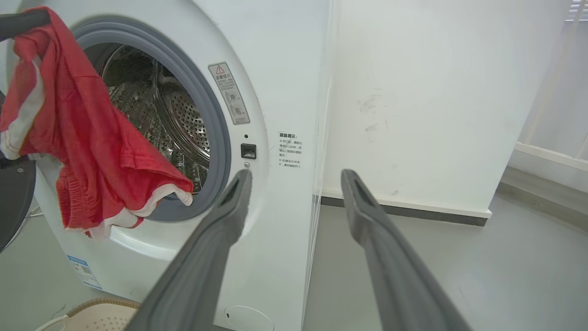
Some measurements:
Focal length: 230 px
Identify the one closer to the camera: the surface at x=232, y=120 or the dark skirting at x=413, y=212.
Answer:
the surface at x=232, y=120
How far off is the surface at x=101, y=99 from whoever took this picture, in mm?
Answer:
257 millimeters
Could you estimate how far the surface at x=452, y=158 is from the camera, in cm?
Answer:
83.4 centimeters
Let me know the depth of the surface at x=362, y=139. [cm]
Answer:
88.8 centimeters
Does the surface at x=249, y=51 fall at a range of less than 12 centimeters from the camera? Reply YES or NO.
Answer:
NO
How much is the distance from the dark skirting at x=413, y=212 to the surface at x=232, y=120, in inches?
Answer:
35.6 inches
